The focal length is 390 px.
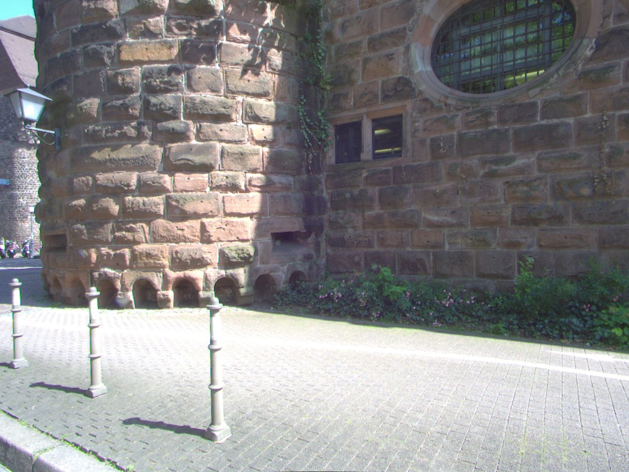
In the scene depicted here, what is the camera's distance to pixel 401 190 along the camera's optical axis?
7.20m

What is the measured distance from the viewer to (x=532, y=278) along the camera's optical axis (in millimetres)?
5549

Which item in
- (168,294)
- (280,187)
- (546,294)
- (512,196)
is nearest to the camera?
(546,294)

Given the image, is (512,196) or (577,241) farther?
(512,196)

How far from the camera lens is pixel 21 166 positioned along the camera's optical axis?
116 feet

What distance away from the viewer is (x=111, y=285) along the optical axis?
7264 mm

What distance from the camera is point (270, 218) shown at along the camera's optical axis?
7269mm

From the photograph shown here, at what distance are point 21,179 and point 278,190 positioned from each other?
38.2m

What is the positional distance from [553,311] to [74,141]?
27.1 feet

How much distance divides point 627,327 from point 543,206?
2.09 metres

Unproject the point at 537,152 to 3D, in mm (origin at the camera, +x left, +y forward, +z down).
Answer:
(-3541, 6137, -1279)

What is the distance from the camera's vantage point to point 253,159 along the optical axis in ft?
23.3

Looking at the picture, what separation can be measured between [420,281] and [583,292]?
7.58 ft

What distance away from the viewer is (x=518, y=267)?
20.6ft

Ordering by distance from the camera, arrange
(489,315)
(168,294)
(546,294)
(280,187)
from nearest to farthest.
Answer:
(546,294), (489,315), (168,294), (280,187)

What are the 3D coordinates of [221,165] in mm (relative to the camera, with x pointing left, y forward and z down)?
(1656, 6915, -1205)

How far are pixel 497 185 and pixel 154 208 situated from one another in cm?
583

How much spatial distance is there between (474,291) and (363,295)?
76.5 inches

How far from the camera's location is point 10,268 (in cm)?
1739

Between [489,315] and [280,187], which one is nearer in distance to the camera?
[489,315]

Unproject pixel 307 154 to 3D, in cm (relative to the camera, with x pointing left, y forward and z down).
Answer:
(14, 772, -155)

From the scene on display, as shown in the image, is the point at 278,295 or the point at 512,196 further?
the point at 278,295

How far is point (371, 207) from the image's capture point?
7.62 m
